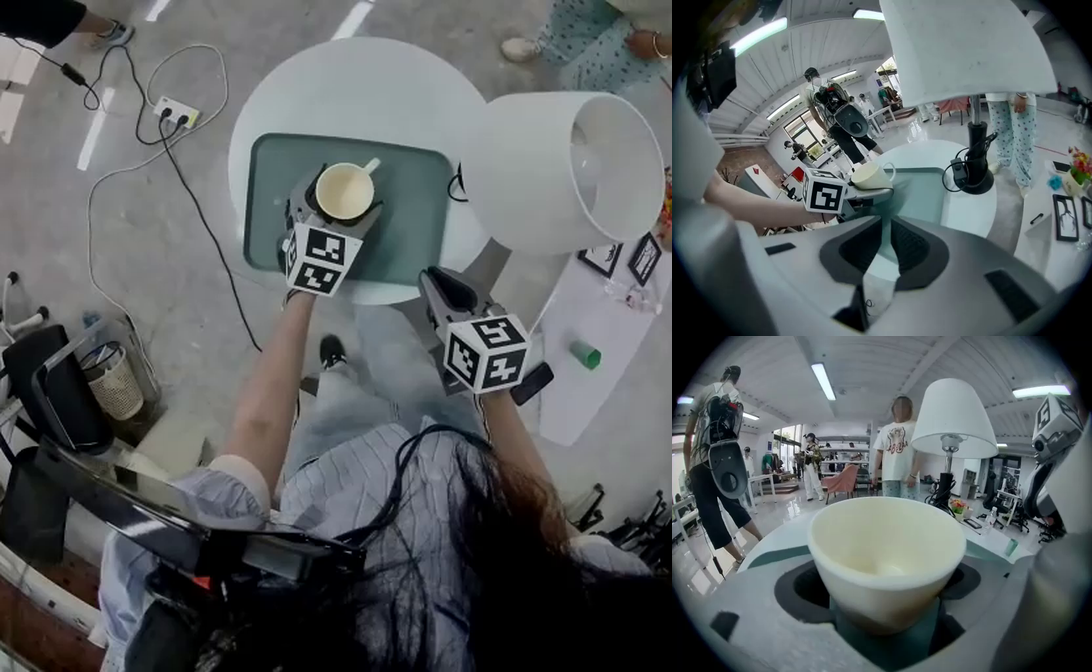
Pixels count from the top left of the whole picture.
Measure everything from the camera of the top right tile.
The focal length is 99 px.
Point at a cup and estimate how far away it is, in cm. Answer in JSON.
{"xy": [869, 174], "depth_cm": 23.1}
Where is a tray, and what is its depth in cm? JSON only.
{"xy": [924, 191], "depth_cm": 23.5}
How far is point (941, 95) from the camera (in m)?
0.063
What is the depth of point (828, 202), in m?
0.163
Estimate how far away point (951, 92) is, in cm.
5.6
